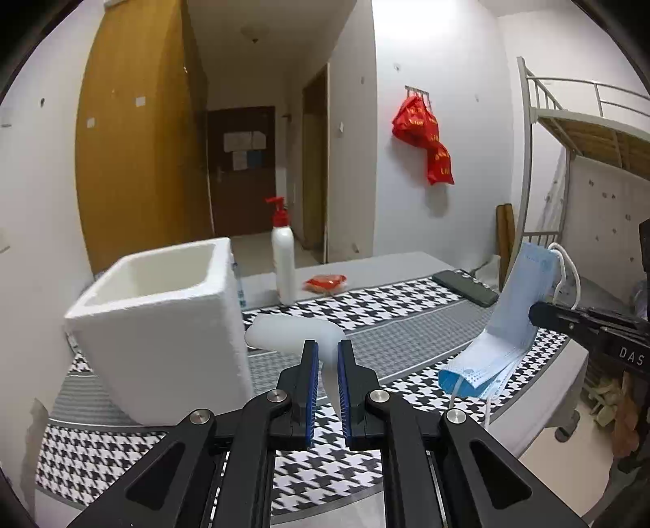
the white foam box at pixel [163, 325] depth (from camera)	17 cm
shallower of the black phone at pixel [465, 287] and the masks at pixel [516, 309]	The masks
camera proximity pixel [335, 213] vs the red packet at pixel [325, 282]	The red packet at pixel [325, 282]
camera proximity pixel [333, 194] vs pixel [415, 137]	Pixel [415, 137]
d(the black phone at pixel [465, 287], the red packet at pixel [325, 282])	32 cm
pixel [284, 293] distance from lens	46 cm
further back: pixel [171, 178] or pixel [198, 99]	Pixel [198, 99]
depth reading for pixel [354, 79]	132 cm
